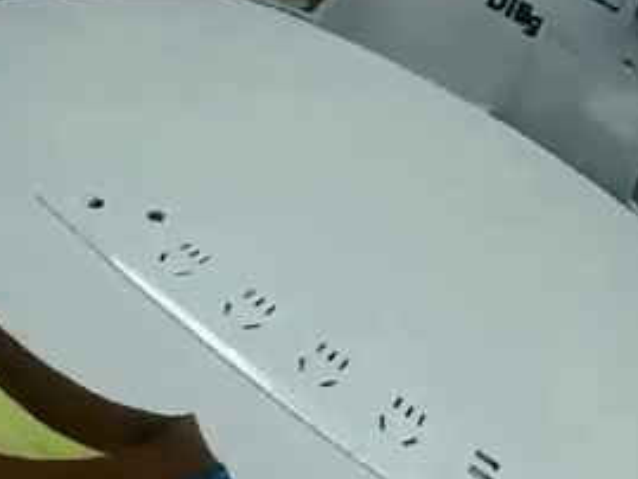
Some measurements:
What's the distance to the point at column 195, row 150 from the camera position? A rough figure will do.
0.32 m

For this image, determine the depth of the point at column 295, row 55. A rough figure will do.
0.59 m

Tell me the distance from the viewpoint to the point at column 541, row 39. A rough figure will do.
1.96 m

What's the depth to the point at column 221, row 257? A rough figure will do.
0.25 m

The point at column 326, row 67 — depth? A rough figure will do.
0.59 m

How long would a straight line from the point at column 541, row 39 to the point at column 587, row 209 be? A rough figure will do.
1.80 m

